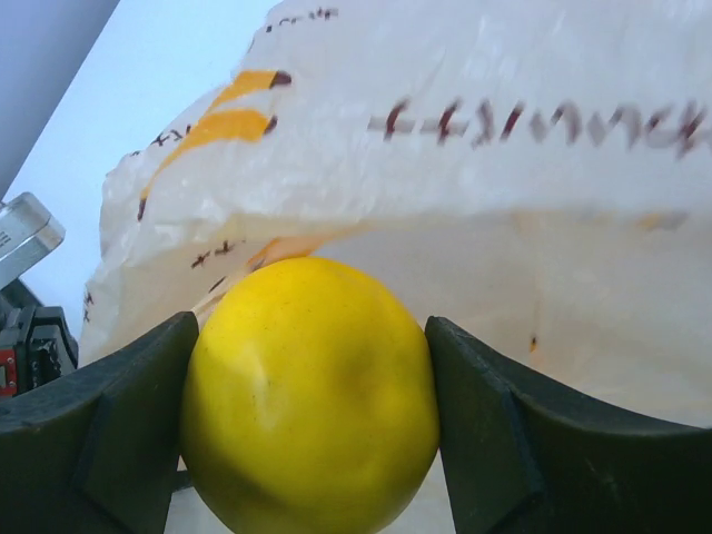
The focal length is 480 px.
1. Next: the surface at (339, 446) or the surface at (28, 506), which is closer to the camera?
the surface at (28, 506)
2. How far from the surface at (284, 333) is the surface at (28, 506) (cm)?
5.9 cm
3. Determine the distance from the surface at (231, 488) to the surface at (339, 446). In cm, please.
2.6 cm
4. Compute the norm of the vector from the surface at (343, 482) to the surface at (534, 373). In cm, please.
4.6 cm
5. is the surface at (246, 465) further away than 6 cm from cam
yes
6. camera to the surface at (343, 482) distance pls
In cm, please.
10.4 cm
